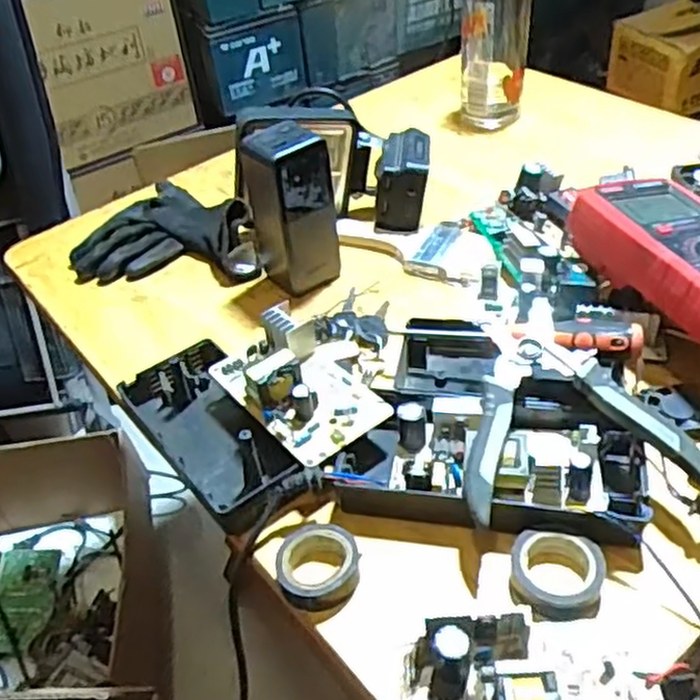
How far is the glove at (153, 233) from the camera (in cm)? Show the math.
Edges: (69, 261), (257, 260)
True span ≈ 17.0 cm
Span in the image = √((257 − 69)² + (261 − 260)²) = 188 px
Focal length ≈ 740 px
Depth = focal length × true span / span in the image = 740 × 17.0 / 188 = 66.9 cm
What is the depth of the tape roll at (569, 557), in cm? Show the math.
Edges: (509, 575), (606, 575)
True span ≈ 5.3 cm
Span in the image = 606 − 509 = 97 px
Depth = focal length × true span / span in the image = 740 × 5.3 / 97 = 40.4 cm
